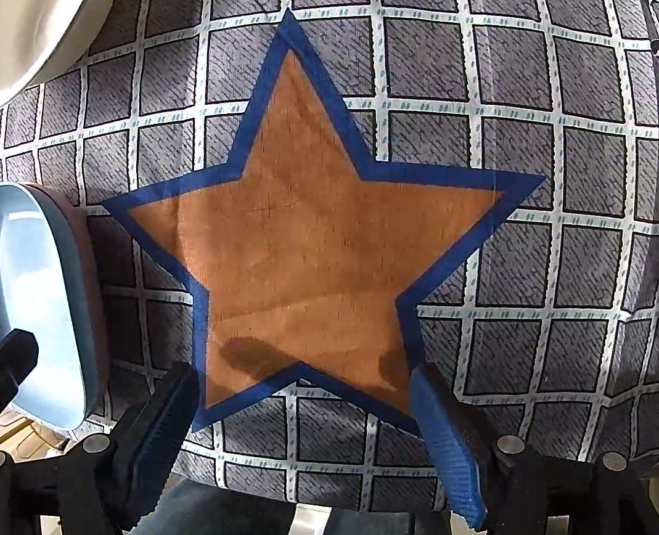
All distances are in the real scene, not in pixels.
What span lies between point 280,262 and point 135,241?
6.8 cm

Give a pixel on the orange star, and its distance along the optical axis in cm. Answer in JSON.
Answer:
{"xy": [300, 229], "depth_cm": 14.0}

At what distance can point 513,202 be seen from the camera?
0.408 ft

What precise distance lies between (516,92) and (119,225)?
174mm

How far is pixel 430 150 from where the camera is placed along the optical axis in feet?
0.413

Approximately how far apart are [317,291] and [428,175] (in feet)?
0.195

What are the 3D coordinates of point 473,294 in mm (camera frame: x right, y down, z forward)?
(53, 10, 133)

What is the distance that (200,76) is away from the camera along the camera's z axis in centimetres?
13.2

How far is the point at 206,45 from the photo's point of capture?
129 millimetres

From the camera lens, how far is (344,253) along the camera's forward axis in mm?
139

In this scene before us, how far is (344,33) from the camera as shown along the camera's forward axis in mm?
121

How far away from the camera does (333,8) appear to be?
0.119m

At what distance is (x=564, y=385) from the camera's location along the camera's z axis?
135mm

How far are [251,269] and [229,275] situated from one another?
0.010 meters

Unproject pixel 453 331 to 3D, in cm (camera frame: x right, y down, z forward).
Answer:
(4.7, 2.4, 13.7)
